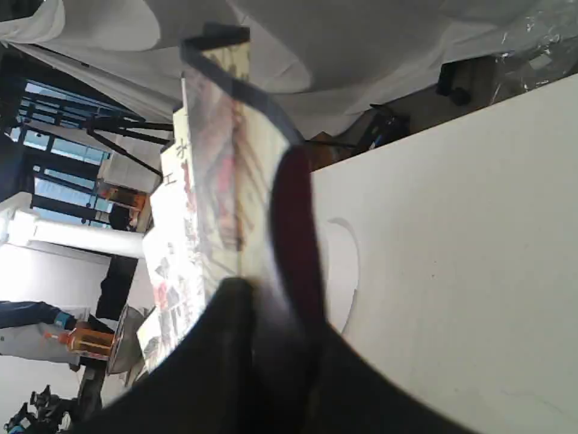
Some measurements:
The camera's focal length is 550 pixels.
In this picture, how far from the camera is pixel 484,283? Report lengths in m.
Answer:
Roughly 0.37 metres.
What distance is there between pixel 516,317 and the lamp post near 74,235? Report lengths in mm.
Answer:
approx 365 millimetres
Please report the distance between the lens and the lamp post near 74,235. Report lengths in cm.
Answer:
49 centimetres or so.
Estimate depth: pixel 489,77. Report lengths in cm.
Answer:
Estimated at 164 centimetres.
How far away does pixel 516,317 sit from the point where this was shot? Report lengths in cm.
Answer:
It's about 34 centimetres away.
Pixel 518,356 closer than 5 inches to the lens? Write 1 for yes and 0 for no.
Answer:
0
